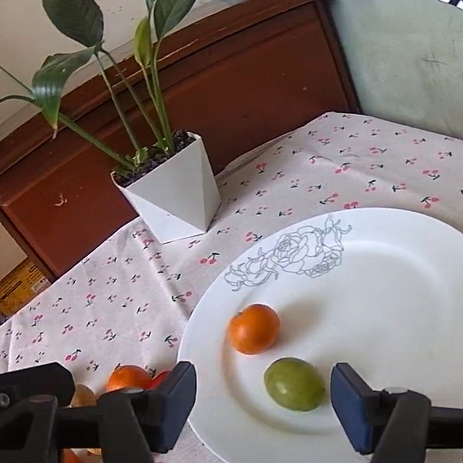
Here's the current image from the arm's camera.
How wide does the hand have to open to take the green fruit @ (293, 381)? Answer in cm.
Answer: 3.3 cm
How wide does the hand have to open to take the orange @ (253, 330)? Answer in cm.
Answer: 3.3 cm
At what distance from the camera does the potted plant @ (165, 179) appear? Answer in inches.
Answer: 14.4 in
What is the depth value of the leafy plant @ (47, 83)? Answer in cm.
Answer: 19.6 cm
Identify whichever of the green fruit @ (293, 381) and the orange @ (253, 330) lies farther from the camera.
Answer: The orange
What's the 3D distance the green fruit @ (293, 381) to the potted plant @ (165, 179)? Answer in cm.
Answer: 23.4 cm
